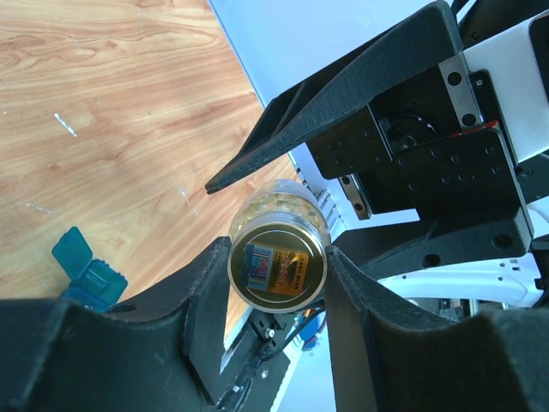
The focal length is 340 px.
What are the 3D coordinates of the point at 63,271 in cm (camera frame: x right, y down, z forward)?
(-18.7, 5.4, 28.6)

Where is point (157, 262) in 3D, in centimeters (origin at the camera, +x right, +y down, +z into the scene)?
(-13.4, 5.8, 36.4)

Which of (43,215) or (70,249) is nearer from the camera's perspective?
(70,249)

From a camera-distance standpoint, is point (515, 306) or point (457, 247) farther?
point (515, 306)

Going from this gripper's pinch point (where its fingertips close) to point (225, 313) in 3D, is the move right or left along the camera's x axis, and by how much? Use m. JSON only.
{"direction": "left", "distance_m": 0.020}

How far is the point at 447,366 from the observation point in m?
0.04

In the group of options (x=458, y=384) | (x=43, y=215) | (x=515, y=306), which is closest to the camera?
(x=458, y=384)

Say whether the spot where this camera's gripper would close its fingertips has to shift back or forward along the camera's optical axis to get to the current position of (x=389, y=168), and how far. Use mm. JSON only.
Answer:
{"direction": "forward", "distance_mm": 45}

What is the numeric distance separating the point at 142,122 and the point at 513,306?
493 mm

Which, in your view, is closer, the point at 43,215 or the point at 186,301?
the point at 186,301

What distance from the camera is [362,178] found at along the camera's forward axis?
0.21m

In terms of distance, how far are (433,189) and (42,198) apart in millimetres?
309

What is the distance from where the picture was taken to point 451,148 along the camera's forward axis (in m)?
0.16

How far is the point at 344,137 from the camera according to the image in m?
0.19

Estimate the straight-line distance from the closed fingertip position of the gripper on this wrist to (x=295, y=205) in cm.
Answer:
2.1

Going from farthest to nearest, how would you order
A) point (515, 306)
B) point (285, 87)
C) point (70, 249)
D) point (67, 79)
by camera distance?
1. point (285, 87)
2. point (515, 306)
3. point (67, 79)
4. point (70, 249)

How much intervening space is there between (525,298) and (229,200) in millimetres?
389

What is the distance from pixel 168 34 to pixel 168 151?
0.629ft

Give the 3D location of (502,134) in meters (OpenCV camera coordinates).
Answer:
(0.098, -0.033, 0.146)

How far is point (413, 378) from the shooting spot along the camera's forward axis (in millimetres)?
55

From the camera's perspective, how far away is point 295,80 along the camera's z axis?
0.69 meters

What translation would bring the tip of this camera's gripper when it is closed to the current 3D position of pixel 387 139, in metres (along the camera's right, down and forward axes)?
(0.058, -0.055, 0.027)

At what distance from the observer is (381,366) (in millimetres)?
63

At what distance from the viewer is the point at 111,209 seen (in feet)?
1.11

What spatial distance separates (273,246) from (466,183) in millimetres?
101

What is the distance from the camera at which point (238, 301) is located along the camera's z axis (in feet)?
1.47

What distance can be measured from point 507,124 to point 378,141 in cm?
5.7
